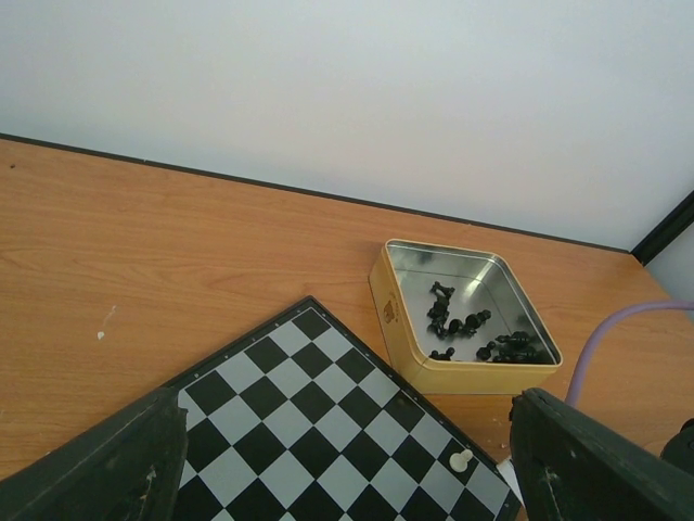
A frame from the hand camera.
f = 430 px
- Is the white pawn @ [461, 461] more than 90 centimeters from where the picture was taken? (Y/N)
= N
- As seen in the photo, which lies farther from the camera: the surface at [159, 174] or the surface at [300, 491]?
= surface at [159, 174]
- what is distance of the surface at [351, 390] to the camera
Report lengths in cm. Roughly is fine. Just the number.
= 40
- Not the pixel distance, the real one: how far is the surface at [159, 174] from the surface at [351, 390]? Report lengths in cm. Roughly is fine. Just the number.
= 40
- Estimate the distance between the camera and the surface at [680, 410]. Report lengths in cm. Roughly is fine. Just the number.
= 55
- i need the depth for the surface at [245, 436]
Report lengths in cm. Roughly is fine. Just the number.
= 34
